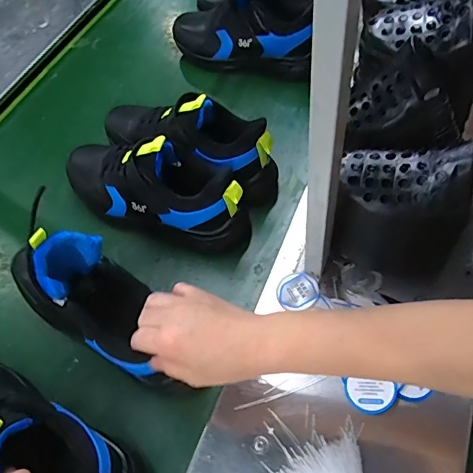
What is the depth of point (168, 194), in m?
0.55
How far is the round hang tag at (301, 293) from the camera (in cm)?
51.6
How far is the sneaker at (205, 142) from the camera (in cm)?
61.1
